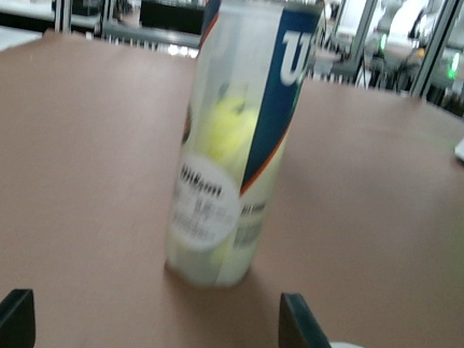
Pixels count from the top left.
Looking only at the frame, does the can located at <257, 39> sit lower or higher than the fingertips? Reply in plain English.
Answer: In the frame, the can located at <257, 39> appears higher than the fingertips.
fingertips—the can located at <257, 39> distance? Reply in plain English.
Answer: Right now, the can located at <257, 39> is 16.4 cm from the gripper tips.
